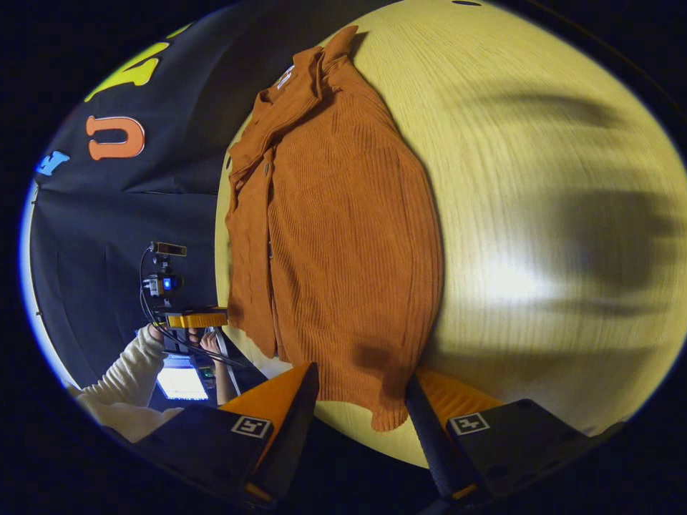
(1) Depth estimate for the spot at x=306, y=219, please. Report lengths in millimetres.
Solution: About 219 millimetres
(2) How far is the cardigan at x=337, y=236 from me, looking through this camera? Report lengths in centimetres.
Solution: About 18.5 centimetres
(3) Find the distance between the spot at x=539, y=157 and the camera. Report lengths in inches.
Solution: About 2.8 inches
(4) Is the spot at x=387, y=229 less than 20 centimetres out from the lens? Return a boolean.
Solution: True
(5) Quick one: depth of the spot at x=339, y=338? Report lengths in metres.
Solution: About 0.178 metres
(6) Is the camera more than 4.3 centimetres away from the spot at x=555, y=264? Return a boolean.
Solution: True
